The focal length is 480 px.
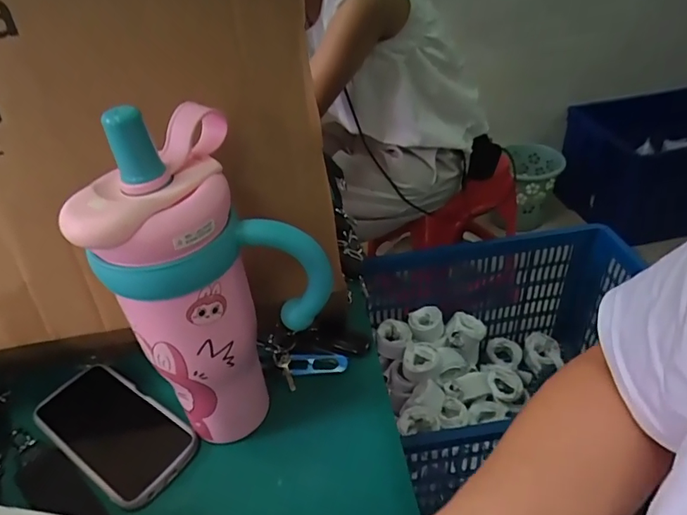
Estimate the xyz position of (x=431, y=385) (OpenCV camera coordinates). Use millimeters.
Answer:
(203, 295, 1114)

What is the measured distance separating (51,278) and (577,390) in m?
0.431

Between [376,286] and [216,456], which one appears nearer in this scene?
[216,456]

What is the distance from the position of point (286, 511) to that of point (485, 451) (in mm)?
525

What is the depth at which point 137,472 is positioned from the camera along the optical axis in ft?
1.782

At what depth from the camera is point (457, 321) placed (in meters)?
1.178

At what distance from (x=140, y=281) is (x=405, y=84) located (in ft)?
2.474

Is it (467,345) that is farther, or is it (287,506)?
(467,345)

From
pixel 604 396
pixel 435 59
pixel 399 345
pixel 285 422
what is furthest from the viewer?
pixel 399 345

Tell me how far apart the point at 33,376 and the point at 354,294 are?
1.208 feet

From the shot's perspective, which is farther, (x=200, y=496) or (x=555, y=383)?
(x=200, y=496)

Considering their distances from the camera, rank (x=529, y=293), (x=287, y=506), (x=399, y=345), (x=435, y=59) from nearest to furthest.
(x=287, y=506)
(x=435, y=59)
(x=399, y=345)
(x=529, y=293)

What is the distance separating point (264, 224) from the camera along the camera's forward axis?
348 millimetres

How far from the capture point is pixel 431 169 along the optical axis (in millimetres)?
1052

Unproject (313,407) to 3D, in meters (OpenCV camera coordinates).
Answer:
(-0.030, 0.148, 0.478)

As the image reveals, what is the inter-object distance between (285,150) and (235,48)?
8.5 centimetres

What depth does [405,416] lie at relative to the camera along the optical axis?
1.020m

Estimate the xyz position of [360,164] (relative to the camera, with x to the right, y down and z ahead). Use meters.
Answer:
(0.037, -0.201, 1.044)

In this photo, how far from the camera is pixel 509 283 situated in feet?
4.104

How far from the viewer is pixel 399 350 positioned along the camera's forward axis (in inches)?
45.12

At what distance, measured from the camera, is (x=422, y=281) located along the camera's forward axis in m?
1.172

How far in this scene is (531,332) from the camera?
52.46 inches

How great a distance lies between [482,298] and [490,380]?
228 mm
